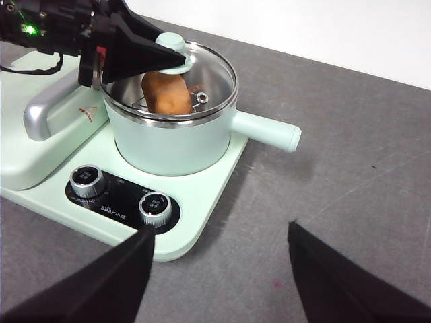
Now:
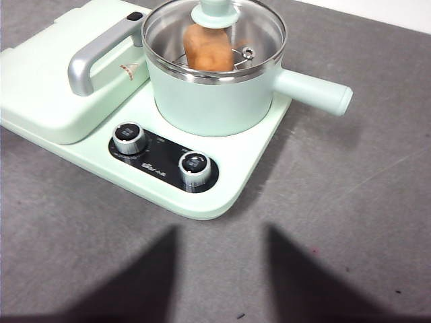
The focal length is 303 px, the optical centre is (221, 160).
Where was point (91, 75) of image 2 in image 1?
[49, 119]
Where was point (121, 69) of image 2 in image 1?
[80, 112]
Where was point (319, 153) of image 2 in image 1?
[277, 187]
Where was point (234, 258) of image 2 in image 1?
[198, 298]
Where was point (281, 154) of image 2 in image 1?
[242, 189]
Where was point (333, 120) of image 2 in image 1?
[288, 155]
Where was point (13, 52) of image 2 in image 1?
out of view
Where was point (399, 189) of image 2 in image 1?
[351, 218]
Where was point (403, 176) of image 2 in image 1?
[355, 206]
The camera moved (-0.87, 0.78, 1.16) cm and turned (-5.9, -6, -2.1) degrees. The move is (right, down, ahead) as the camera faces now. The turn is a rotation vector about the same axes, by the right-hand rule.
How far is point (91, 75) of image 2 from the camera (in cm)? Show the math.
Same point in image 1: (49, 119)
Lens distortion: small
With the camera's turn undone = (49, 119) rotated by (5.9, 6, 2.1) degrees = (88, 84)
Parallax in y = 84 - 75 = 9 px, too small to triangulate
Estimated depth ~ 35.6 cm
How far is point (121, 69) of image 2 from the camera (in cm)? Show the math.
Same point in image 1: (80, 112)
Lens distortion: small
With the camera's turn undone = (80, 112) rotated by (5.9, 6, 2.1) degrees = (117, 78)
Parallax in y = 78 - 69 = 9 px, too small to triangulate
Estimated depth ~ 38.7 cm
